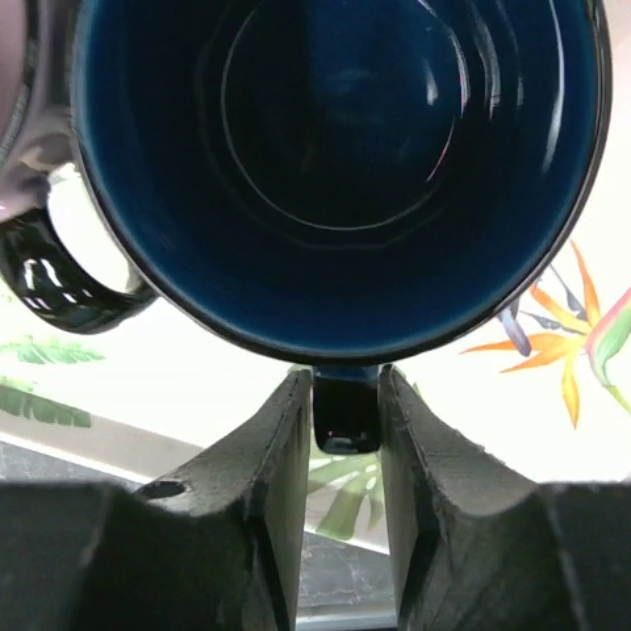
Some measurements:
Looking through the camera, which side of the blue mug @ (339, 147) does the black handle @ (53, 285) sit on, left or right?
left

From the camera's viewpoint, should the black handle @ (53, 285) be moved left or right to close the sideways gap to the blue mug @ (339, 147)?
right

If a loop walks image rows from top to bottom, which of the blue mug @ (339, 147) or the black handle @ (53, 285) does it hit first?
the blue mug

